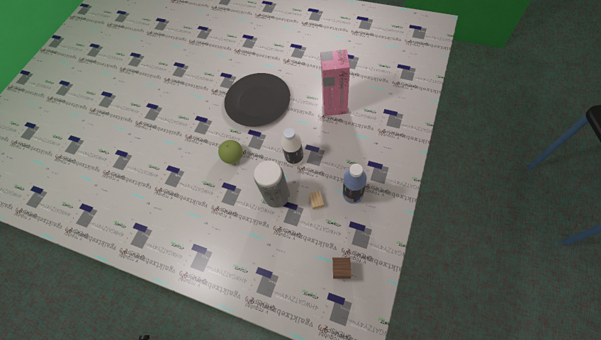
Can you tell how far the block at [316, 200] is from the camera? (in cm)
Answer:
91.4 cm
Q: distance between the point at [217, 56] and the bottle at [354, 184]? (in cm)
Answer:
73.8 cm
need distance the plate at [257, 99] to the point at [386, 104]
(in cm)
Answer:
41.5 cm
Please report the distance between the lens and the bottle at [354, 184]. (in cm)
Answer:
81.6 cm
camera to the jar at [271, 183] distance pls
(in cm)
Answer:
79.9 cm
